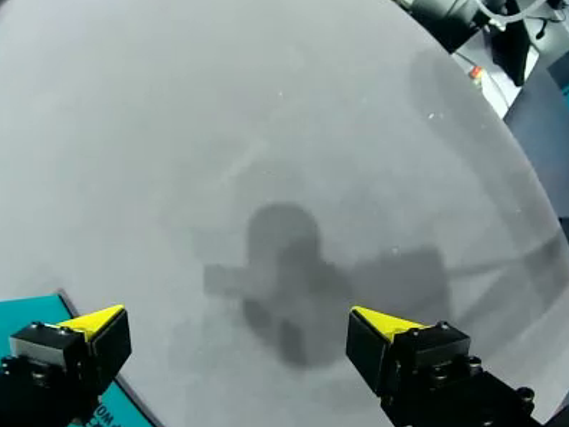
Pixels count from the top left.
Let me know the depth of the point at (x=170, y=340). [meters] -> 0.276
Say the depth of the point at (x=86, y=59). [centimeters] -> 31.2
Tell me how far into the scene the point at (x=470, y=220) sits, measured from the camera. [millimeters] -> 324
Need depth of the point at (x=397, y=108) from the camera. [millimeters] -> 335
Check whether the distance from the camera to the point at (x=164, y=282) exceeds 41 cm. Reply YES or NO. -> NO
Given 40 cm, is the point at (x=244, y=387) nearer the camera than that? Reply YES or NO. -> YES
